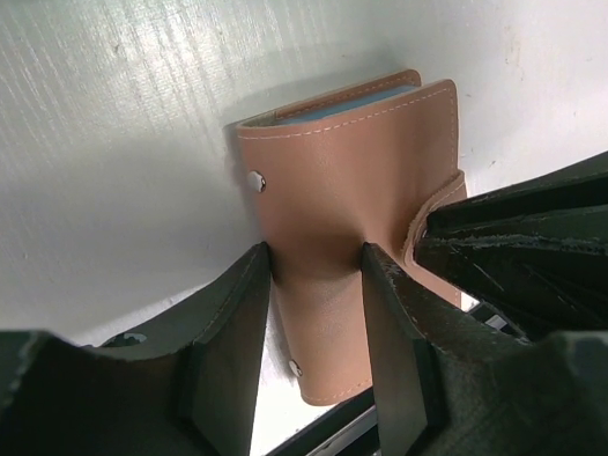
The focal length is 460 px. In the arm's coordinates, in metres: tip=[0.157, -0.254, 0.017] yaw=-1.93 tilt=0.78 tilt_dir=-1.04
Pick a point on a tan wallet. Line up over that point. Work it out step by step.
Tan wallet: at (351, 164)
Going straight down, the gripper lands at: (314, 252)
Gap right in the image ≈ 0.006 m
Gap up in the image ≈ 0.031 m
Image right, in the arm's axes = (cos(yaw), sin(yaw)) = (cos(-1.93), sin(-1.93)) = (-0.352, -0.936)
Image up, in the arm's axes = (-sin(yaw), cos(yaw)) = (0.936, -0.352)
Move = gap right * image right + gap up * image up = 0.006 * (-0.352, -0.936) + 0.031 * (0.936, -0.352) = (0.027, -0.017) m
Target = tip + move = (0.157, -0.254) + (0.027, -0.017) = (0.184, -0.271) m
Length of the move = sqrt(0.027^2 + (-0.017)^2) = 0.032 m
Lined up already (within 0.02 m)? 0.032 >= 0.02, so no
